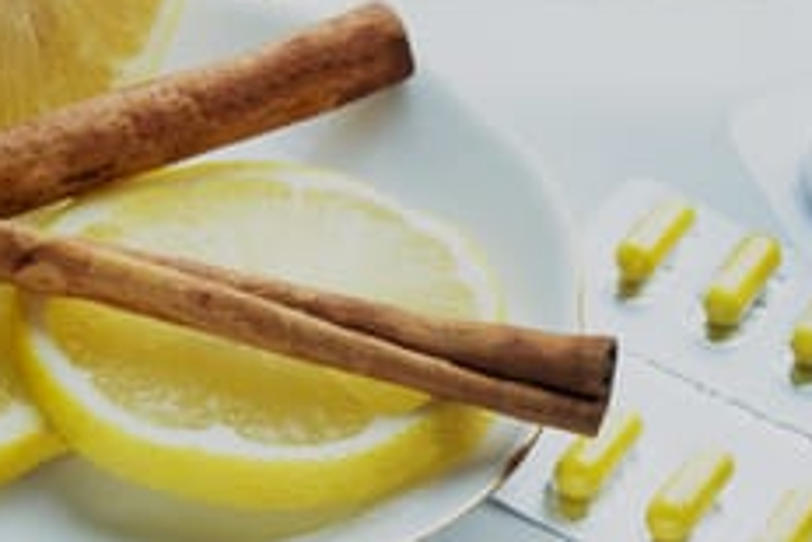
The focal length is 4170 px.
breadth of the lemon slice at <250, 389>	5 centimetres
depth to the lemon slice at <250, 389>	48 centimetres
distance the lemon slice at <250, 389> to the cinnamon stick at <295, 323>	1 centimetre
